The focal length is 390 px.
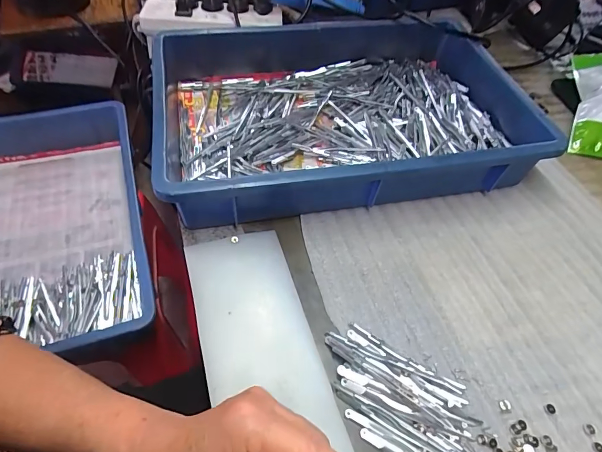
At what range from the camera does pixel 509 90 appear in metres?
0.482

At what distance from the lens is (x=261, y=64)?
595mm

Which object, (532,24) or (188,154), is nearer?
(188,154)

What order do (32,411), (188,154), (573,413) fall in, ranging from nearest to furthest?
(32,411), (573,413), (188,154)

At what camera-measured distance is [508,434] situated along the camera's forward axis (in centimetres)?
30.9

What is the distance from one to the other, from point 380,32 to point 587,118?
1.026 feet

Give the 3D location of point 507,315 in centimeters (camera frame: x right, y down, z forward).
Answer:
(20.0, 8.7, 37.5)

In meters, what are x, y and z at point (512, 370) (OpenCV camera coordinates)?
(0.187, 0.127, 0.342)

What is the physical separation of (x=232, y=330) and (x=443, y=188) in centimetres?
28.3

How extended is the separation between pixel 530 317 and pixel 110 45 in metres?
1.010

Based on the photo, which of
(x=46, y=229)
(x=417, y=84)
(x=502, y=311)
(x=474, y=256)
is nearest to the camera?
(x=502, y=311)

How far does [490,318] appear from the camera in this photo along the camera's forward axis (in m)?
0.371

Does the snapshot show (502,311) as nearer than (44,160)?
Yes

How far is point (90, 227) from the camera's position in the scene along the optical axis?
24.38 inches

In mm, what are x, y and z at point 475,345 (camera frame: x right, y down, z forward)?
(160, 109, 354)

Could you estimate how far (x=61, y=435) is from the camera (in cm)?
23.0

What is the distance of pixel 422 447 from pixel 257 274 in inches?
7.81

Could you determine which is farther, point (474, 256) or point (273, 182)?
point (474, 256)

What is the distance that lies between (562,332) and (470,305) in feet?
0.283

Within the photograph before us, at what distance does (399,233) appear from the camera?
433 millimetres

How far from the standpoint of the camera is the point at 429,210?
0.455 meters

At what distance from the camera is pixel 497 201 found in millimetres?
470

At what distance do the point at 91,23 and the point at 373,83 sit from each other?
2.513 feet
